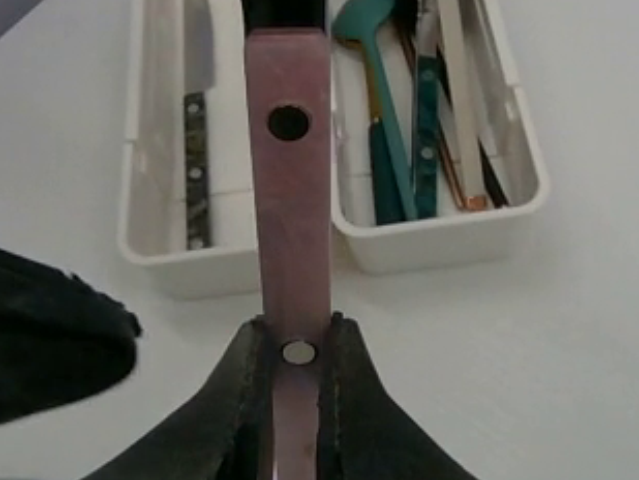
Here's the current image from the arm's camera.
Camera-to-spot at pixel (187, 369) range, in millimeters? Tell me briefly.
Approximately 405 mm.
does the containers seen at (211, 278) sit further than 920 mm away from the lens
no
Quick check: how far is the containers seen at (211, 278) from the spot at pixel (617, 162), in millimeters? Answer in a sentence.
I get 221 mm.
